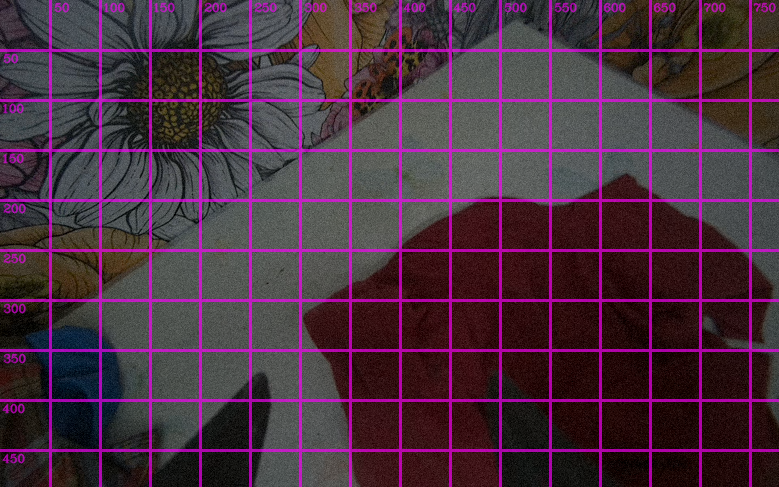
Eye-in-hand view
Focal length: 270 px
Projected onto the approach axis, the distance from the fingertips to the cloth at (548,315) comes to fifteen centimetres.
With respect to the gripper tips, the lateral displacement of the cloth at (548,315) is seventeen centimetres right.
